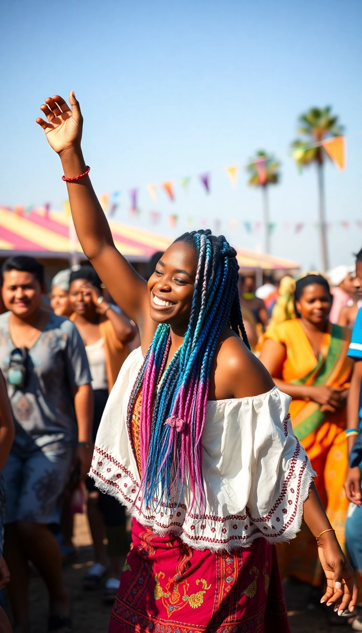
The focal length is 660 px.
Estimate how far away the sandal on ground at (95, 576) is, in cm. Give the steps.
Edges: (100, 563), (86, 590)
Physical size ≈ 21.8 cm
Apparent size = √((100 − 86)² + (590 − 563)²) = 30 px
Distance = focal length × physical size ÷ apparent size = 660 × 21.8 ÷ 30 = 479.6 cm
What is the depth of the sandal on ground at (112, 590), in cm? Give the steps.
Edges: (113, 577), (108, 603)
Physical size ≈ 17.9 cm
Apparent size = √((113 − 108)² + (603 − 577)²) = 26 px
Distance = focal length × physical size ÷ apparent size = 660 × 17.9 ÷ 26 = 454.4 cm
